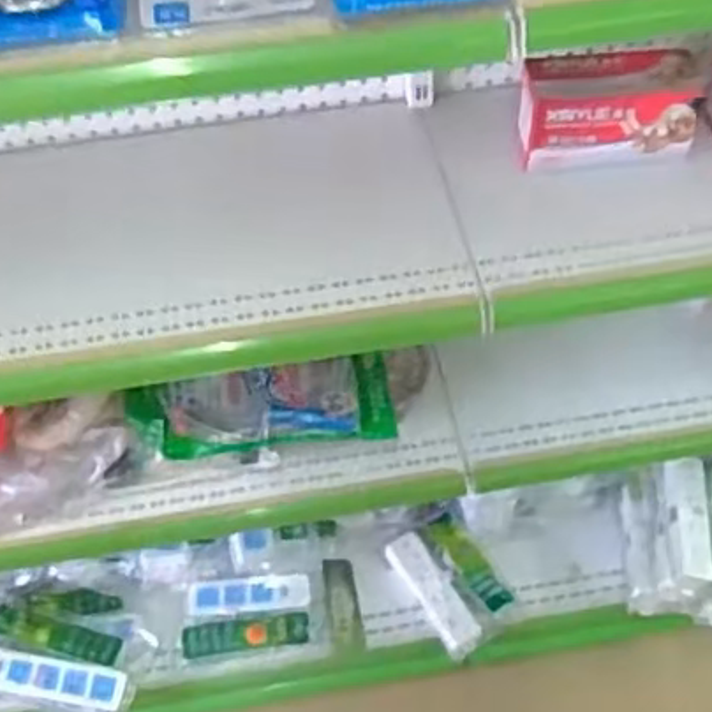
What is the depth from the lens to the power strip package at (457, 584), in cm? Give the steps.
Edge pixels: (410, 524), (487, 636)
Real size across the line of sight ≈ 22.8 cm
Size in the image = √((487 - 410)² + (636 - 524)²) = 136 px
Focal length ≈ 980 px
Distance from the camera = focal length · real size / size in the image = 980 · 22.8 / 136 = 164.3 cm
